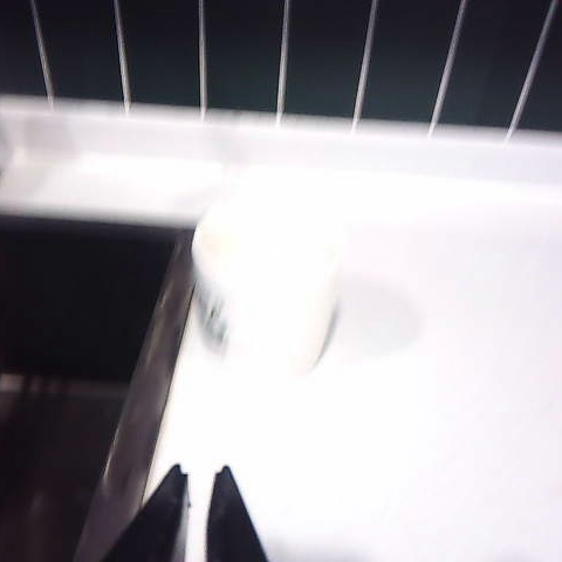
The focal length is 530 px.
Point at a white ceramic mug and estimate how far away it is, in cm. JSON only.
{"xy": [261, 252], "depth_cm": 35.5}
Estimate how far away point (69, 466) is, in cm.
50.1
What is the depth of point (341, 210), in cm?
50.7
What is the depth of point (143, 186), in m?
0.525
